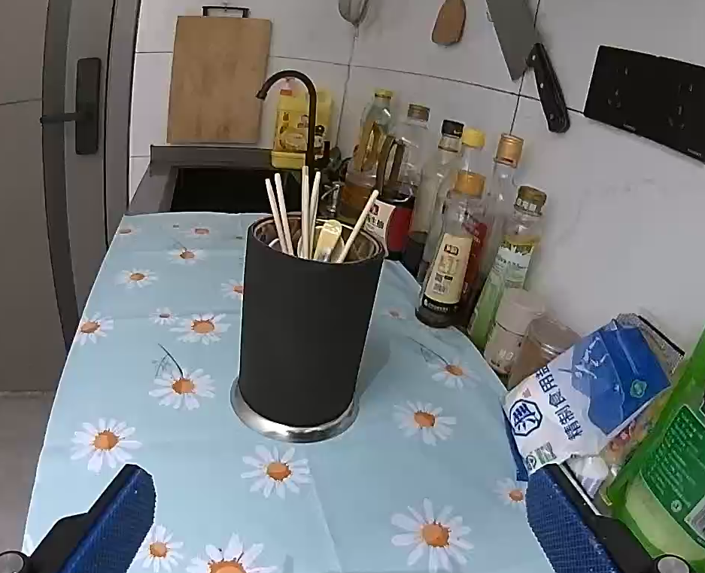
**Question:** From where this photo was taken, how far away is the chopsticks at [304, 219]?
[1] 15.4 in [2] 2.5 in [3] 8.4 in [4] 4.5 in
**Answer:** 1

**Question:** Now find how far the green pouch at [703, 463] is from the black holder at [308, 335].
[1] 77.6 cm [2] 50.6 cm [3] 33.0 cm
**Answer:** 3

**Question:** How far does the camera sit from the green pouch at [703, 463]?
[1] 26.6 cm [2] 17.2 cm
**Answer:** 1

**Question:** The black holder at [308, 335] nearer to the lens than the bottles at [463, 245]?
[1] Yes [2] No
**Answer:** 1

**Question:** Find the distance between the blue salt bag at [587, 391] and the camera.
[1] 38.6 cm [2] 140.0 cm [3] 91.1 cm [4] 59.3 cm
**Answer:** 1

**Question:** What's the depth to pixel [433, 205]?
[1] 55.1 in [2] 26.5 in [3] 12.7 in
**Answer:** 2

